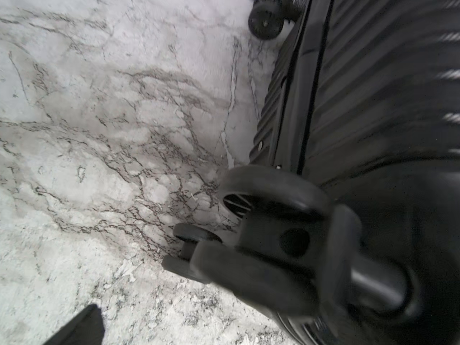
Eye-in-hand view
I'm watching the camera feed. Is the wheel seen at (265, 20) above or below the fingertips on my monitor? Above.
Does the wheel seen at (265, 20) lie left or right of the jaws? Right.
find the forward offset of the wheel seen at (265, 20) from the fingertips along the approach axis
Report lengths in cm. 33.5 centimeters.
